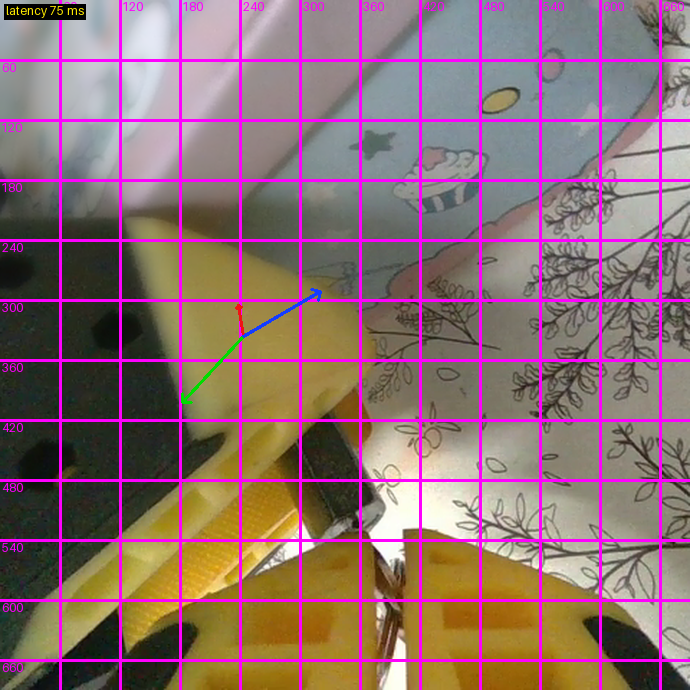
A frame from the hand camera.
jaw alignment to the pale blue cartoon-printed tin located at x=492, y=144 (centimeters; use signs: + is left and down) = (-2, -6)
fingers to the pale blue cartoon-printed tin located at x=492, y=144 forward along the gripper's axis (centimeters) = 3
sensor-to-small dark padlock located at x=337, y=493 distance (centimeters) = 9
